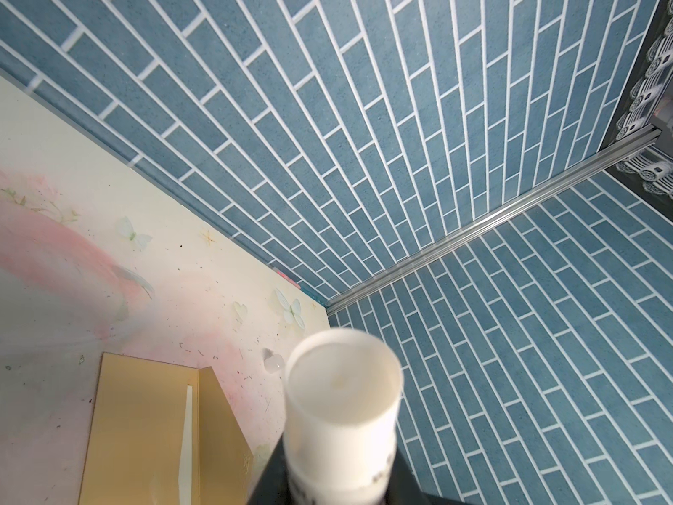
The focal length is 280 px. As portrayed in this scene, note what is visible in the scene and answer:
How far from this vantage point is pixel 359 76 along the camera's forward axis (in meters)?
0.464

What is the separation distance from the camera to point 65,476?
0.201 m

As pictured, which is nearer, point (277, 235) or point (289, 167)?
point (289, 167)

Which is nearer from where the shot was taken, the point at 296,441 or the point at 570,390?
the point at 296,441

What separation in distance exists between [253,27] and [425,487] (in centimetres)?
86.7

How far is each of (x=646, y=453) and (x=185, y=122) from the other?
0.958 metres

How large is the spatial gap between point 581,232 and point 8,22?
41.33 inches

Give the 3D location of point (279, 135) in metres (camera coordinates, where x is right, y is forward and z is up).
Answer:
(-0.097, 0.494, 0.182)

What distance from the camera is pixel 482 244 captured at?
31.70 inches

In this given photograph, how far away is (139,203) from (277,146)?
0.755 feet

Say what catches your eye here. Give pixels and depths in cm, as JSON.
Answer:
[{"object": "narrow pale strip", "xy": [186, 432], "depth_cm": 30.2}]

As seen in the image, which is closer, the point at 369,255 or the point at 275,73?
the point at 275,73

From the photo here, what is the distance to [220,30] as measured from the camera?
0.380 m

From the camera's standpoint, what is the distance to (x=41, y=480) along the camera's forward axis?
19.0 centimetres

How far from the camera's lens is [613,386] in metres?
0.556

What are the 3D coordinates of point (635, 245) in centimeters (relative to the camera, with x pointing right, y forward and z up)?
(67.2, 64.8, 1.2)

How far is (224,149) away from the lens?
486 millimetres

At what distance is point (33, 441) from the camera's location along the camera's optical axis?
0.197 metres
